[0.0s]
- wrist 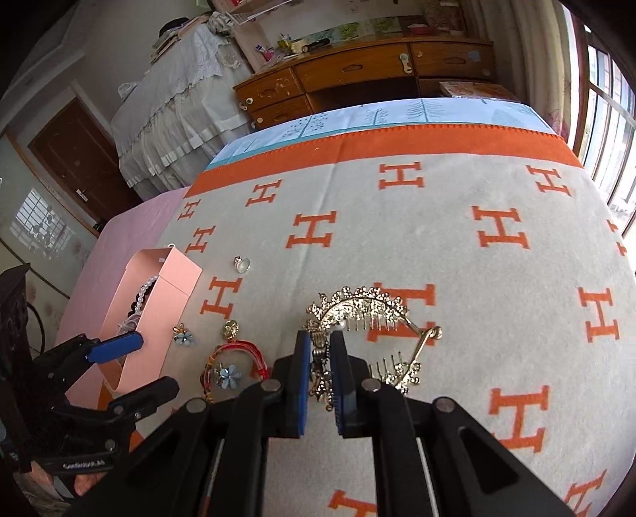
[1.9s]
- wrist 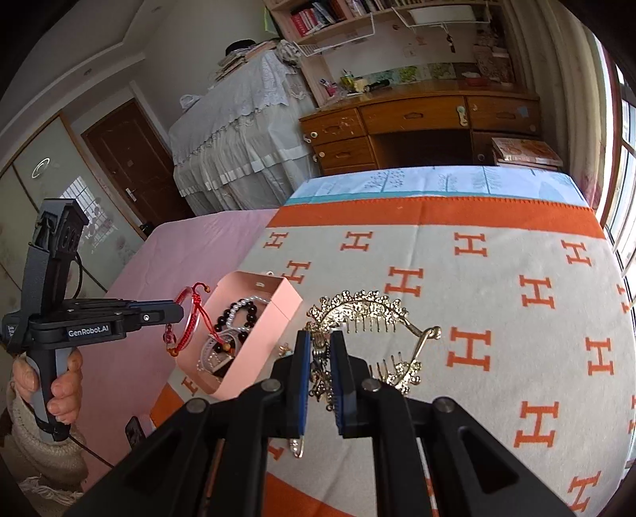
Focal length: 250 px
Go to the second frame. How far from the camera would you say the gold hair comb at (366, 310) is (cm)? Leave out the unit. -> 15.4
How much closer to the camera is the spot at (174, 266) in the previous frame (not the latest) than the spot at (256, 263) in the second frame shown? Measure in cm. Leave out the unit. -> 21.6
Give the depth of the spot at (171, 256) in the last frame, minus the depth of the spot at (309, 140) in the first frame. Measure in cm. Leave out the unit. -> 70.4
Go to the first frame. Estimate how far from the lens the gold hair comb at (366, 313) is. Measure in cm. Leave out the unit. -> 15.9
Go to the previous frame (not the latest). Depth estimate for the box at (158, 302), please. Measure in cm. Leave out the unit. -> 21.3
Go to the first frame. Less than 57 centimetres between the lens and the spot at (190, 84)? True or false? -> False
